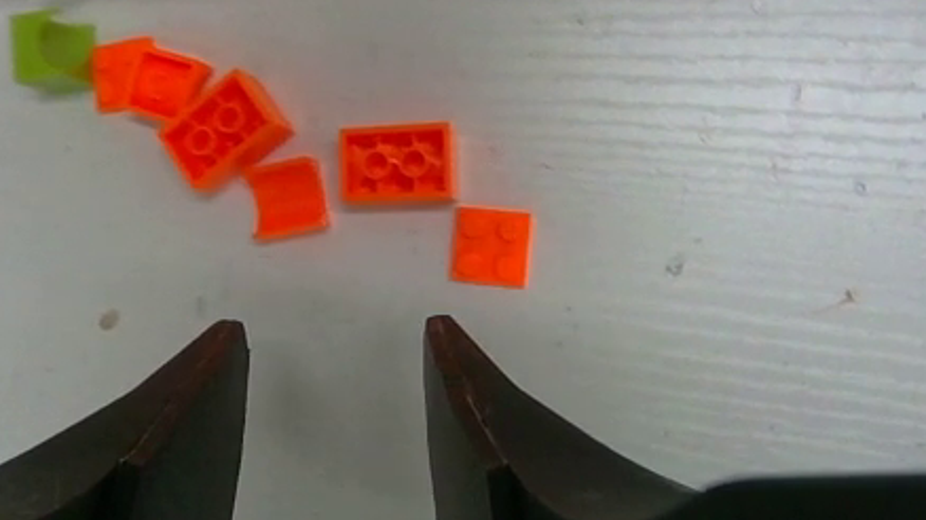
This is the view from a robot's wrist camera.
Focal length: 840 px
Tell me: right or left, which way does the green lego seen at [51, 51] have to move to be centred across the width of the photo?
Right

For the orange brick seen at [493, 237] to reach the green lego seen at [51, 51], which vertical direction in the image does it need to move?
Up

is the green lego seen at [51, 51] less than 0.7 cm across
No

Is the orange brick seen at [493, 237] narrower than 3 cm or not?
Yes

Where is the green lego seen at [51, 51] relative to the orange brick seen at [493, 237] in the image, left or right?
Left

